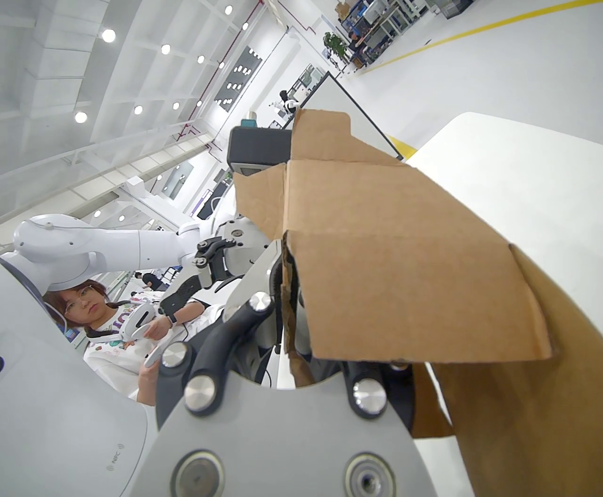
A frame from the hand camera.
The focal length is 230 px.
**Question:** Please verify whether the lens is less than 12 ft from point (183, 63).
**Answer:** No.

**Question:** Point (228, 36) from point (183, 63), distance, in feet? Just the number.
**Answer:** 4.7

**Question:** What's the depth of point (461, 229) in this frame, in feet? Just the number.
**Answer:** 0.3

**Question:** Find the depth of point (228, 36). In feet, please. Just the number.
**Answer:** 17.4

